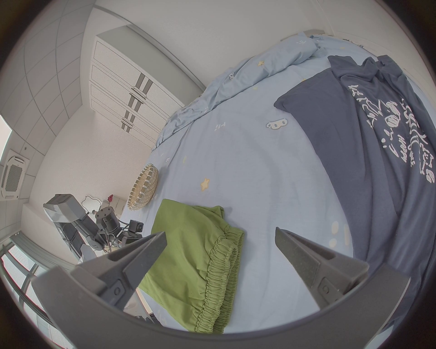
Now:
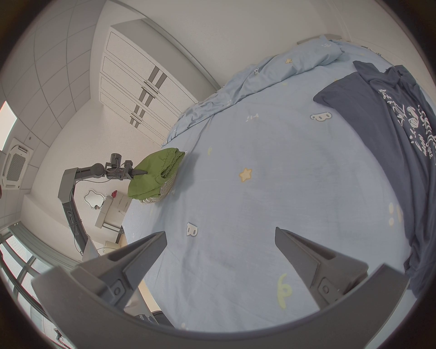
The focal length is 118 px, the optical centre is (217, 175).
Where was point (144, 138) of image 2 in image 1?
[137, 142]
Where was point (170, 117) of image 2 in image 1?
[159, 121]
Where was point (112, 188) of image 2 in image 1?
[108, 193]
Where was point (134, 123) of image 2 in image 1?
[125, 128]
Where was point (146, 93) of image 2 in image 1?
[135, 99]
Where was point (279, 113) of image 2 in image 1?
[241, 121]
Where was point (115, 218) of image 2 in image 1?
hidden
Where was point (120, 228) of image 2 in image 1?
hidden
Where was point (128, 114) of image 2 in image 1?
[119, 119]
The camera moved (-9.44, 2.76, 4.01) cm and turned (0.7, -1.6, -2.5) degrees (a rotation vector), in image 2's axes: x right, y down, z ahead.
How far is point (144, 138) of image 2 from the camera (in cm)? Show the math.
In image 1: (137, 142)
Lens distortion: too large to triangulate
Depth by eye ≈ 221.1 cm
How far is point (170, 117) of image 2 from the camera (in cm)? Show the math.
In image 1: (159, 121)
Lens distortion: too large to triangulate
Depth by eye ≈ 154.8 cm
